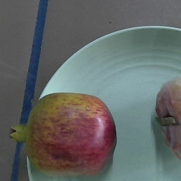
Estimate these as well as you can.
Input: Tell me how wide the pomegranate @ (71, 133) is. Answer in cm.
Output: 9.0
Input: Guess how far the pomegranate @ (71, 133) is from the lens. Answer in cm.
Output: 25.1
